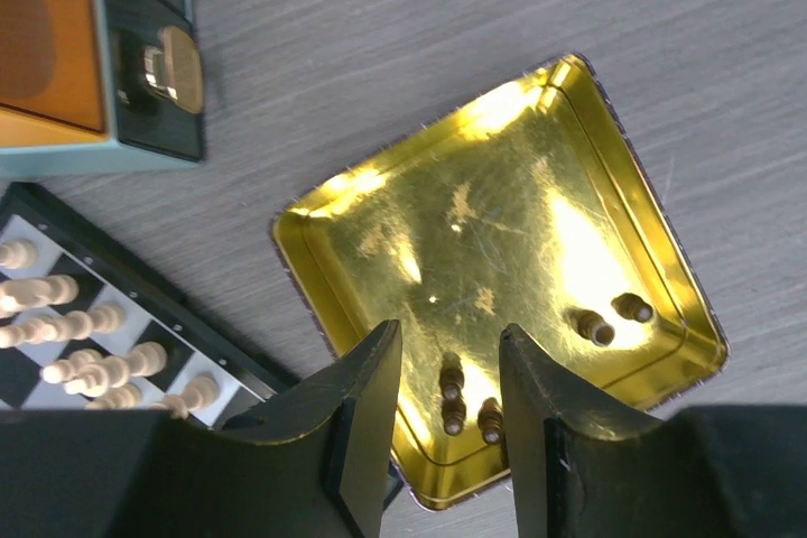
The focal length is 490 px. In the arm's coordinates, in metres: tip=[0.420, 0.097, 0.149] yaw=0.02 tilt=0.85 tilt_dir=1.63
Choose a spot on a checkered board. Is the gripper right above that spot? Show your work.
Checkered board: pixel (77, 252)
Where the gripper would land: (461, 300)
Error right in the image ~ -0.216 m
Error up in the image ~ 0.027 m
Image right, in the arm's axes = (cos(yaw), sin(yaw)) = (cos(0.02), sin(0.02)) = (1.000, 0.020)
Image up, in the arm's axes = (-sin(yaw), cos(yaw)) = (-0.020, 1.000)
Move = error right * image right + error up * image up = -0.216 * (1.000, 0.020) + 0.027 * (-0.020, 1.000) = (-0.217, 0.023) m
Target = tip + move = (0.420, 0.097) + (-0.217, 0.023) = (0.203, 0.120) m
Distance to move = sqrt((-0.217)**2 + 0.023**2) = 0.218 m
Lined up (within 0.02 m)? 0.218 >= 0.02, so no
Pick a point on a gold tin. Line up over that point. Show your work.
Gold tin: pixel (493, 226)
Where the gripper would land: (461, 300)
Error right in the image ~ 0.018 m
Error up in the image ~ 0.043 m
Image right, in the arm's axes = (cos(yaw), sin(yaw)) = (cos(0.02), sin(0.02)) = (1.000, 0.020)
Image up, in the arm's axes = (-sin(yaw), cos(yaw)) = (-0.020, 1.000)
Move = error right * image right + error up * image up = 0.018 * (1.000, 0.020) + 0.043 * (-0.020, 1.000) = (0.017, 0.043) m
Target = tip + move = (0.420, 0.097) + (0.017, 0.043) = (0.437, 0.140) m
Distance to move = sqrt(0.017**2 + 0.043**2) = 0.046 m
Already lined up (within 0.02 m)? 0.046 >= 0.02, so no
